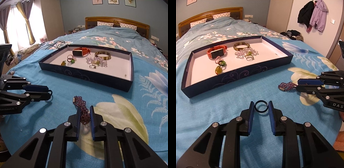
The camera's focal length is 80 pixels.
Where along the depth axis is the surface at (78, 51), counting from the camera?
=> about 28.5cm
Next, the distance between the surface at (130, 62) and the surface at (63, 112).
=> about 24.7cm
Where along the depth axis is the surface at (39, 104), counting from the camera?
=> about 15.3cm
